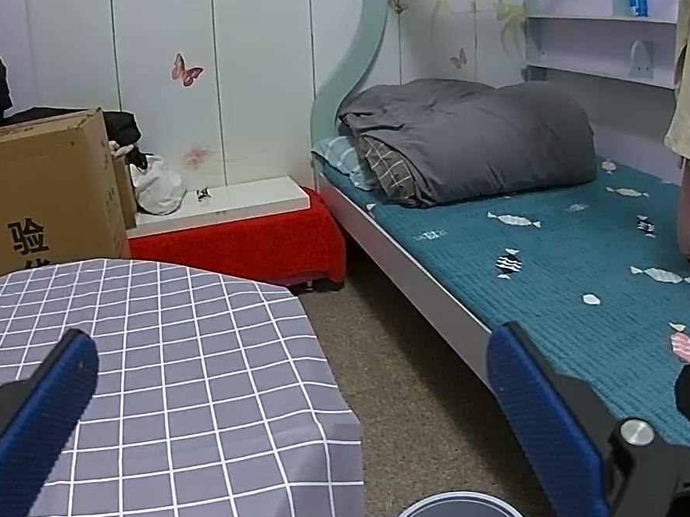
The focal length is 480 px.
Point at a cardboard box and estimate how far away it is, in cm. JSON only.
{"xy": [127, 186], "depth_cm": 164.4}
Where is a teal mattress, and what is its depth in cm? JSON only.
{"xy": [588, 267], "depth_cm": 101.0}
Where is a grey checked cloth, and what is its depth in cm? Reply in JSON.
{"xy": [205, 504], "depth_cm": 26.8}
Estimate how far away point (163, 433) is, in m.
0.334
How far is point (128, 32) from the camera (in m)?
1.746
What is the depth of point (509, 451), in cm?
100.0
